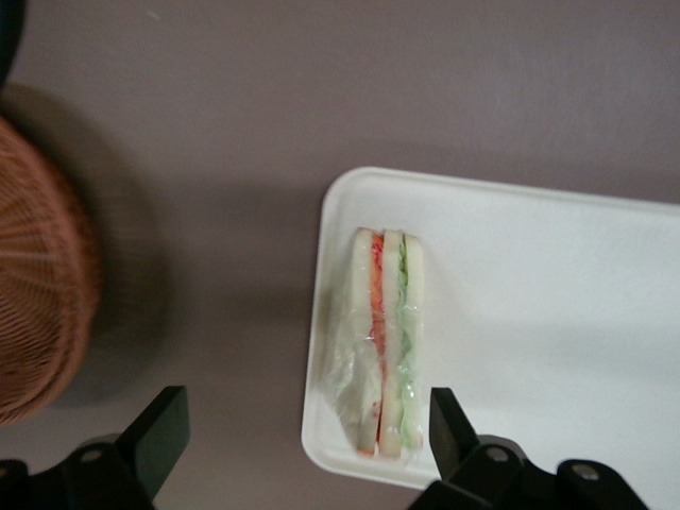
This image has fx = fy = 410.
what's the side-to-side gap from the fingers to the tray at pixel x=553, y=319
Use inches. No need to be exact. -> Right 7 in
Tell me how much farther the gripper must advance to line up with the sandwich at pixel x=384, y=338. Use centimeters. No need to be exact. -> 11 cm
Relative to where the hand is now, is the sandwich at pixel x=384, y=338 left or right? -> Right
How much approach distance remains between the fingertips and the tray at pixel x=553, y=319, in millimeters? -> 142 mm
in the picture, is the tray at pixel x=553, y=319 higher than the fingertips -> Yes
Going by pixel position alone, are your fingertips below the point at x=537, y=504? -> No
